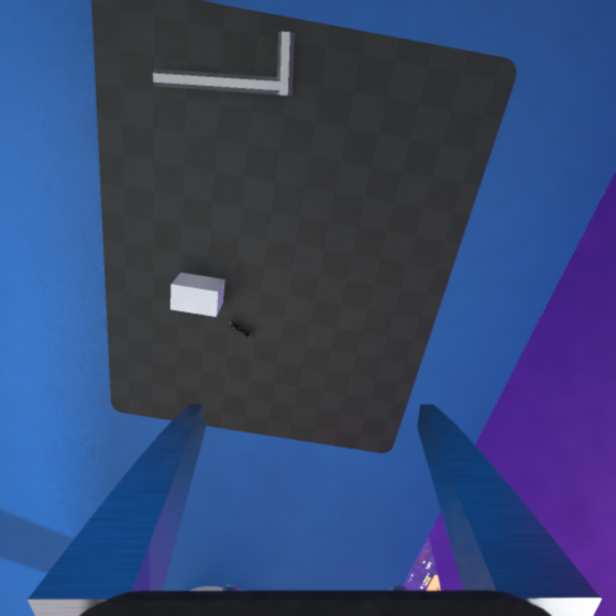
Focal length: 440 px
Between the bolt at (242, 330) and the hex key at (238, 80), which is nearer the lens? I'd say the hex key.
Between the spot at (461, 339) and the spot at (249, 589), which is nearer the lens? I'd say the spot at (461, 339).
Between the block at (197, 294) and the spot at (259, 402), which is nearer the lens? I'd say the block at (197, 294).
